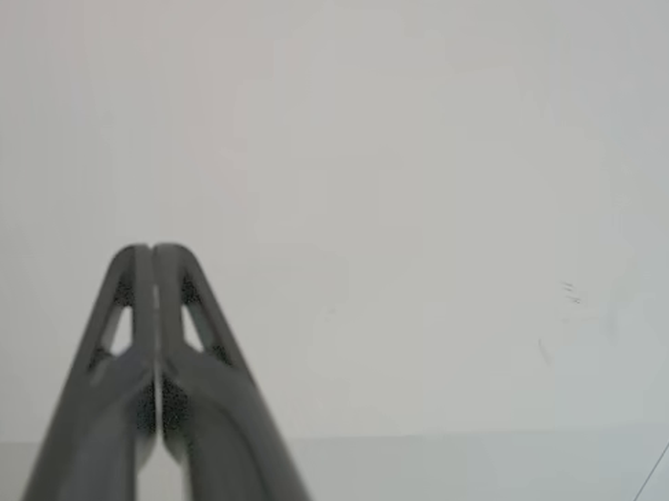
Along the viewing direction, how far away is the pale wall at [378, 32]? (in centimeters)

58.4 cm

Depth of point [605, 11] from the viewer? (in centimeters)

59.5 cm

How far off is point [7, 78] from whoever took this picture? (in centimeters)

54.9 cm

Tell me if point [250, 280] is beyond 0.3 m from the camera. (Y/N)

Y

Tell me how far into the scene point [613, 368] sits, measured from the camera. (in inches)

34.0 in

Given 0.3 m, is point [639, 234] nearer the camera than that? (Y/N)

N

